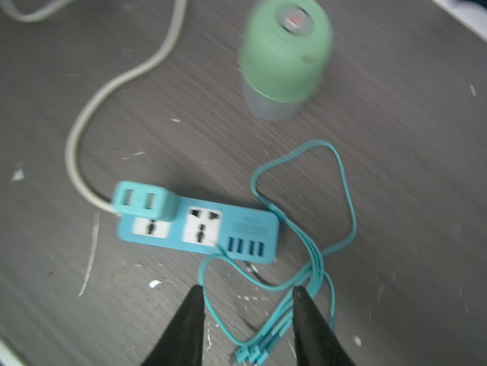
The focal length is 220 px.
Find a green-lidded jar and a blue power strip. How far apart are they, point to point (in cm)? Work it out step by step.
Green-lidded jar: pixel (286, 49), depth ≈ 19.0 cm
Blue power strip: pixel (163, 219), depth ≈ 19.6 cm
Offset in the image plane ≈ 17.5 cm
Depth offset = 19.6 − 19.0 = 0.6 cm
Straight-line distance = √(offset in the image plane² + depth offset²) = √(17.5² + 0.6²) = 17.5 cm
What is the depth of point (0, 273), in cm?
22.6
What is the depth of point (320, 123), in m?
0.30
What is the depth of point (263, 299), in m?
0.24
